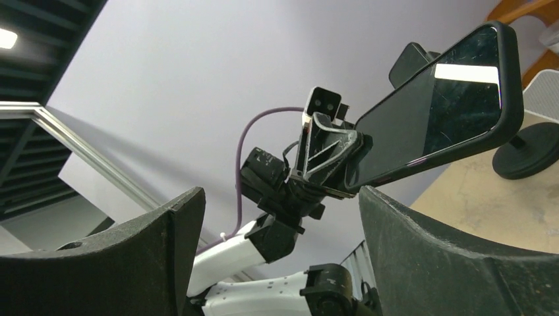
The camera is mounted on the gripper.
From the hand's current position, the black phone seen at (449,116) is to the right.
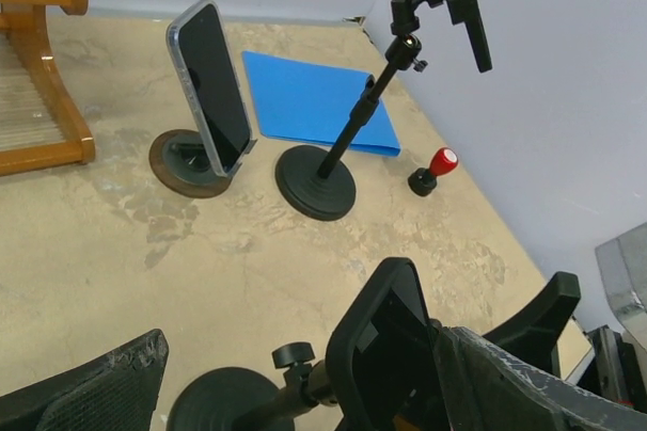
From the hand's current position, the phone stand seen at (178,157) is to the left.
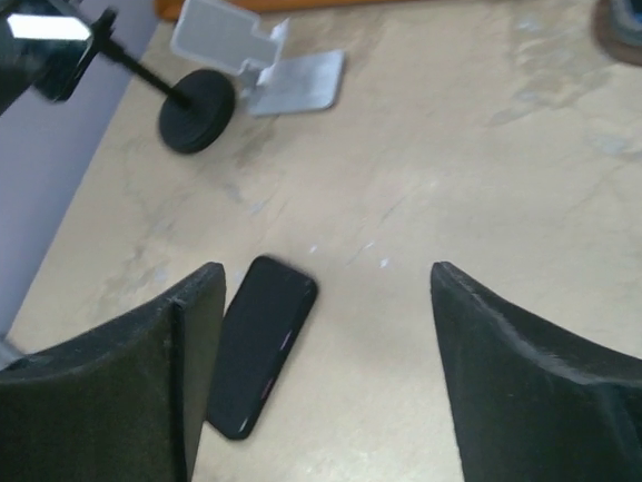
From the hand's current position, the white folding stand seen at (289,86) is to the left.
